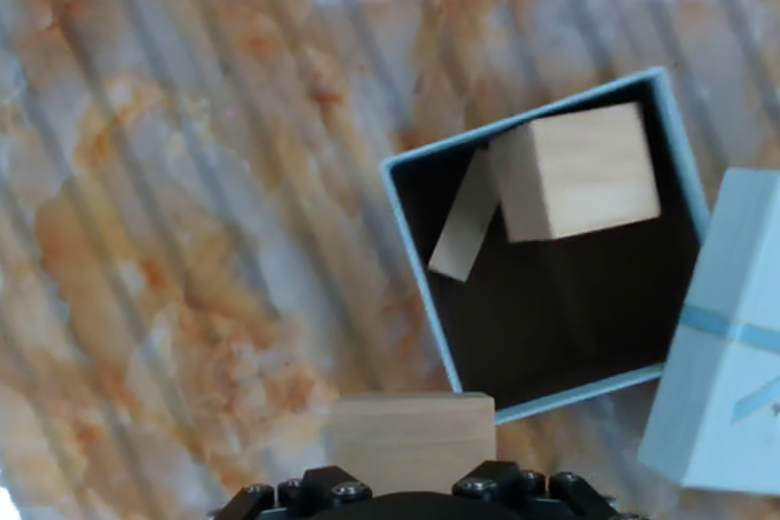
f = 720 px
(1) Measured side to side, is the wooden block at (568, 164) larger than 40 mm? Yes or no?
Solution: yes
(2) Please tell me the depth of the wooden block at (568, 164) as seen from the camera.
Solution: It's about 35.7 cm away.
